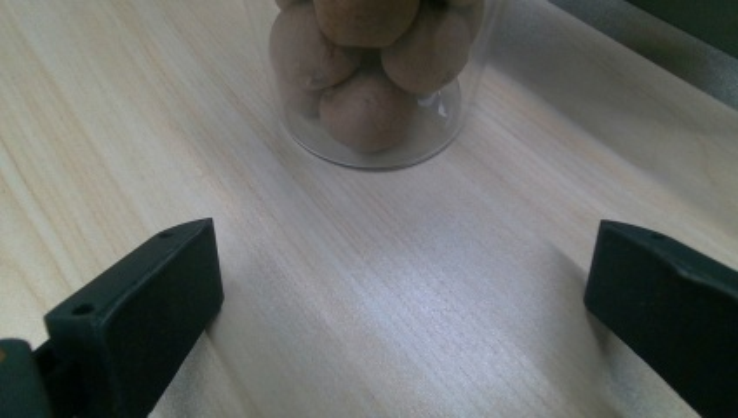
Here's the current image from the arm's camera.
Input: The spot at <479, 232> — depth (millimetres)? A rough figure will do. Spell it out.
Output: One hundred twenty-five millimetres.
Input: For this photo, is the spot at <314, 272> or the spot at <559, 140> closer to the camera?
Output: The spot at <314, 272>.
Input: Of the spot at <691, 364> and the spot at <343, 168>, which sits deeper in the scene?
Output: The spot at <343, 168>.
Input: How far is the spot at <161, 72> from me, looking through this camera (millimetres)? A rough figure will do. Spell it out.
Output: One hundred fifty-eight millimetres.
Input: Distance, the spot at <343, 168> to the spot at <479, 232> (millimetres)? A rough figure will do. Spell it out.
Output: Fifty-two millimetres.
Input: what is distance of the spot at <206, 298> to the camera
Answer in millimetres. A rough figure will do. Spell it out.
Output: Eighty-three millimetres.
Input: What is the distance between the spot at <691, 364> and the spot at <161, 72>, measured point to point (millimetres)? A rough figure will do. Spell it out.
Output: One hundred ninety-one millimetres.
